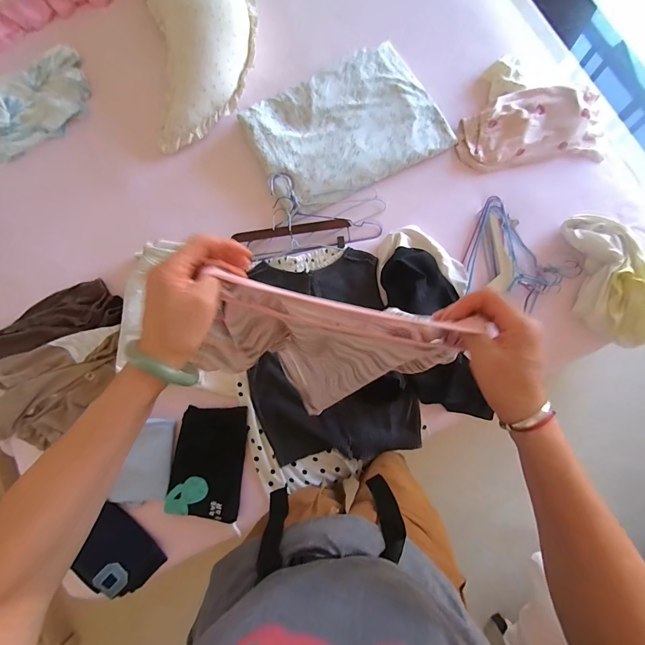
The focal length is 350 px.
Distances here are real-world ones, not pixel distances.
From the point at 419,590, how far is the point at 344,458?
499 mm

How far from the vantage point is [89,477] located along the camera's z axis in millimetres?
280

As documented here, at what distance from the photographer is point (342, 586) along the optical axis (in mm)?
300

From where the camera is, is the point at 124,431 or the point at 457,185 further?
the point at 457,185

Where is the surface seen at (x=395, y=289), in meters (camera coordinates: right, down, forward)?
(0.174, -0.079, 0.839)

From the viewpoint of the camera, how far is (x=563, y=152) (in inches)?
36.80

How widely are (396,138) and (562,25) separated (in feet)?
4.678

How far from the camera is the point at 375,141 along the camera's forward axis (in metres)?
0.933

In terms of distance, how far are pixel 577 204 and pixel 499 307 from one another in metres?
0.903

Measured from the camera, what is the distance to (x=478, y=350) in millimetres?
304

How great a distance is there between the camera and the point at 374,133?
93.7 centimetres

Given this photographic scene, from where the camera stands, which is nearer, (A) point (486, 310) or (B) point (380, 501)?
(A) point (486, 310)

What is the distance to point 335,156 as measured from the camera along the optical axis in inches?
36.39

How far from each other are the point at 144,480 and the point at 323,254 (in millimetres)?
688

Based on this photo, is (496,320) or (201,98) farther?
(201,98)

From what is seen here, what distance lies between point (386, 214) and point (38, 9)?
1207 millimetres

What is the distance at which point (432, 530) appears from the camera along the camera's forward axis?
0.547m

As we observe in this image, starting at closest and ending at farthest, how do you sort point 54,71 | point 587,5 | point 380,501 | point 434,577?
point 434,577 → point 380,501 → point 54,71 → point 587,5

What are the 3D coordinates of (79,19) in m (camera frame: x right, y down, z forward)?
(-0.761, -0.948, 1.099)

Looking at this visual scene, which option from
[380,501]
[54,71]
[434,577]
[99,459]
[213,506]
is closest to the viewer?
[99,459]

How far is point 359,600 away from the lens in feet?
0.944

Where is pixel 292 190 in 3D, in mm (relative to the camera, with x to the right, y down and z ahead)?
(-79, -346, 915)
